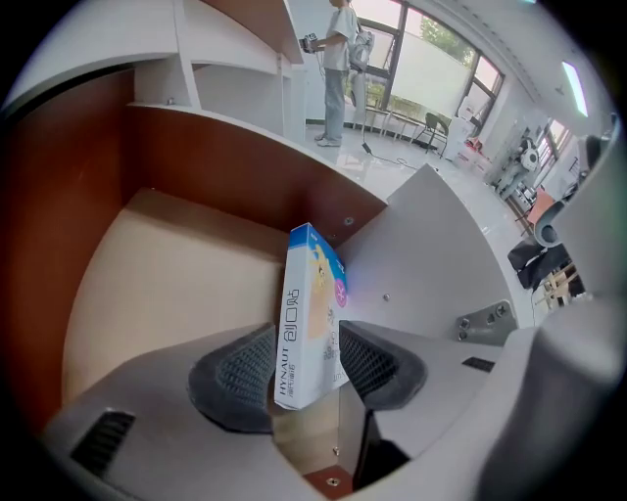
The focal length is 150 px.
Need depth of the spot at pixel [304, 198] from the camera. Report lengths in mm. Number only. -> 139
I want to know how far the spot at pixel [268, 170] is from the camera. Report lengths in mm. Number only. -> 115
Which is farther away in this picture, the spot at pixel [403, 287] or the spot at pixel [432, 299]? -> spot at pixel [403, 287]
How far is the spot at pixel [314, 372] from where the picture was taken, in mm? Number only. -> 79
what depth is the spot at pixel [313, 331] at
Report lengths in mm. Number only. -> 92
Estimate depth: the spot at pixel [344, 303]. Report lengths in mm. Number only. -> 144
